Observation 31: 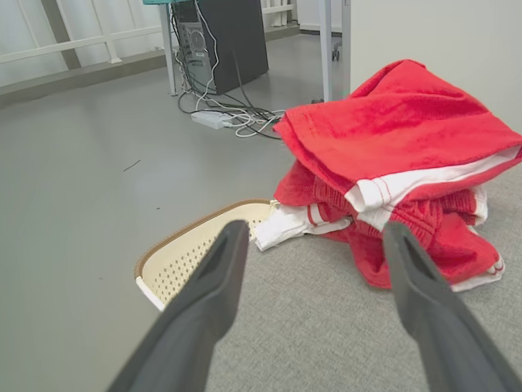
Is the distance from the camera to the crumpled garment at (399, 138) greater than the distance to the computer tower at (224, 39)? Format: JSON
{"estimate": false}
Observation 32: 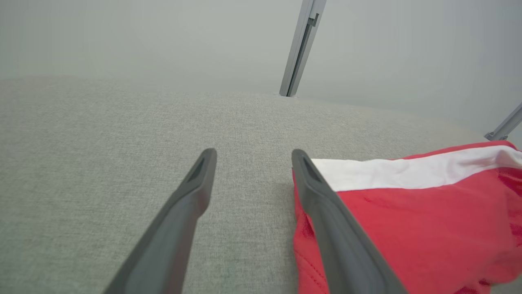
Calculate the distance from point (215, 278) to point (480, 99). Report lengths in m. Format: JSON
{"estimate_m": 1.17}
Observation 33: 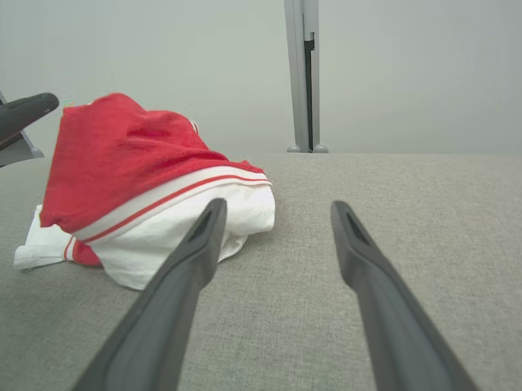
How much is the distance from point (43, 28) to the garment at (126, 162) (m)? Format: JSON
{"estimate_m": 0.83}
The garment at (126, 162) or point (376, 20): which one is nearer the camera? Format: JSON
{"estimate": "garment at (126, 162)"}
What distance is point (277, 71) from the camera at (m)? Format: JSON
{"estimate_m": 0.60}
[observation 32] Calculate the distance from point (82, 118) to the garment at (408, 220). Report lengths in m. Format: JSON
{"estimate_m": 0.36}
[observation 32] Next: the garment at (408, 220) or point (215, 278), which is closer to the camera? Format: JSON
{"estimate": "point (215, 278)"}
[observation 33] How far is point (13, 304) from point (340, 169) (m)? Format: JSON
{"estimate_m": 0.35}
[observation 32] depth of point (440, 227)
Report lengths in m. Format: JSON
{"estimate_m": 0.16}
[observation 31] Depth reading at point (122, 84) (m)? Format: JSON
{"estimate_m": 2.24}
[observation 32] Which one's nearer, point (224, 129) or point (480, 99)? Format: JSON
{"estimate": "point (224, 129)"}
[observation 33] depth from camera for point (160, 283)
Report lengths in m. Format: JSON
{"estimate_m": 0.07}
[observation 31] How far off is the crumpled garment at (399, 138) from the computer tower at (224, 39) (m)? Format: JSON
{"estimate_m": 1.62}
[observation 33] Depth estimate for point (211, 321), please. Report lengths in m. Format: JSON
{"estimate_m": 0.18}
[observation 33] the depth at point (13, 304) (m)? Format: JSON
{"estimate_m": 0.23}
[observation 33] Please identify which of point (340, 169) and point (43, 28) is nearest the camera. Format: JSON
{"estimate": "point (340, 169)"}
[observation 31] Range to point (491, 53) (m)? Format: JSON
{"estimate_m": 0.61}
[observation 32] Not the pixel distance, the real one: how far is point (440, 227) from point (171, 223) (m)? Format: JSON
{"estimate_m": 0.20}
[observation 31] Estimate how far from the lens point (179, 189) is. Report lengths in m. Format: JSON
{"estimate_m": 1.12}
